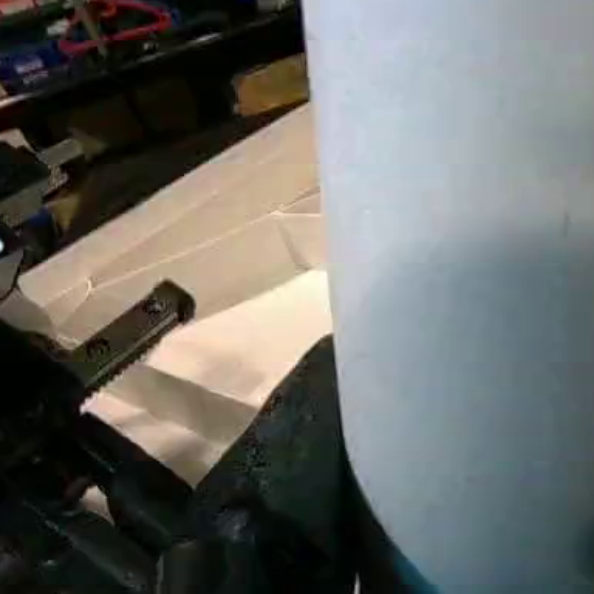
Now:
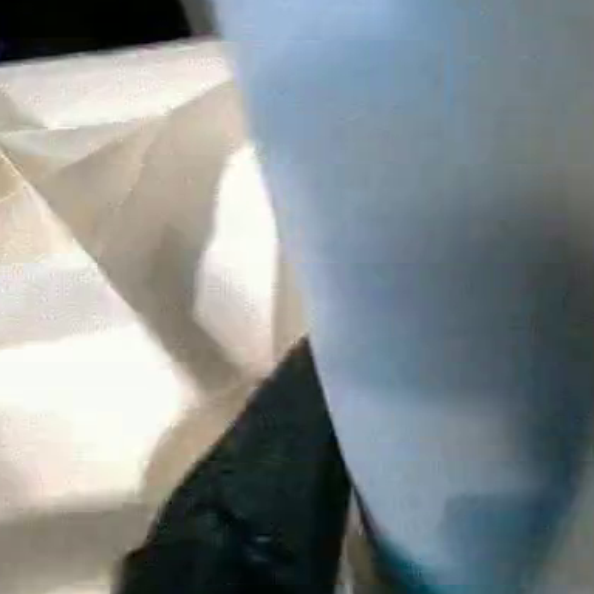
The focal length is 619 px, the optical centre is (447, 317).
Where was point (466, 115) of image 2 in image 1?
out of view
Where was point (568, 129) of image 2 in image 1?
out of view
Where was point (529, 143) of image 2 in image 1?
out of view
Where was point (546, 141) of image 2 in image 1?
out of view
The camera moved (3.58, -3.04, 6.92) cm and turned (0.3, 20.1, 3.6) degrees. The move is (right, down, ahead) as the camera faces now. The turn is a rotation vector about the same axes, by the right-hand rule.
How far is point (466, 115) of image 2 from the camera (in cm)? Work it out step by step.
Same point in image 1: out of view, so can't triangulate
Depth by eye ≈ 4.7 cm
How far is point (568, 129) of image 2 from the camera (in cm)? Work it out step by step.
Same point in image 1: out of view, so can't triangulate
Depth by eye ≈ 4.7 cm
